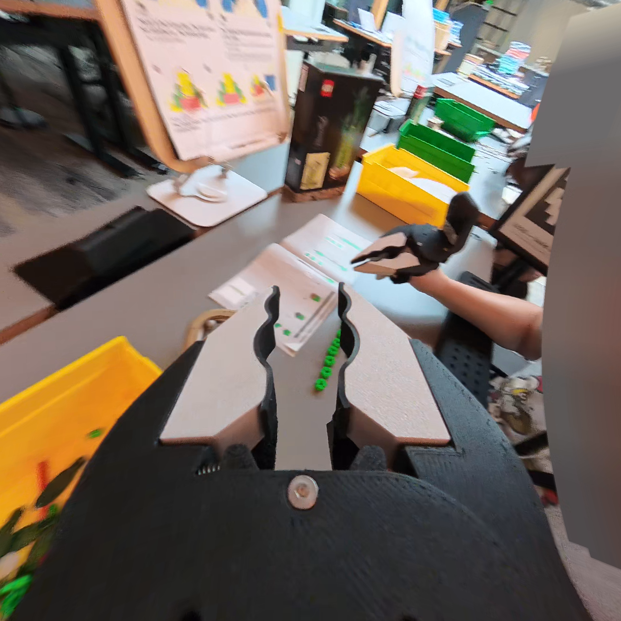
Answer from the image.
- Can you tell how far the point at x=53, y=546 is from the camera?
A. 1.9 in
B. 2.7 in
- A. 1.9 in
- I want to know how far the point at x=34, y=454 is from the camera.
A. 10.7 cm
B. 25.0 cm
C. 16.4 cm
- B. 25.0 cm
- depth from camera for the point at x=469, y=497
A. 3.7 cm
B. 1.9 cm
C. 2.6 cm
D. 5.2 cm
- D. 5.2 cm
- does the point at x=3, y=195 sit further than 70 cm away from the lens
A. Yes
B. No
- A. Yes
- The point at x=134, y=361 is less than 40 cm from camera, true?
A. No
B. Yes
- B. Yes
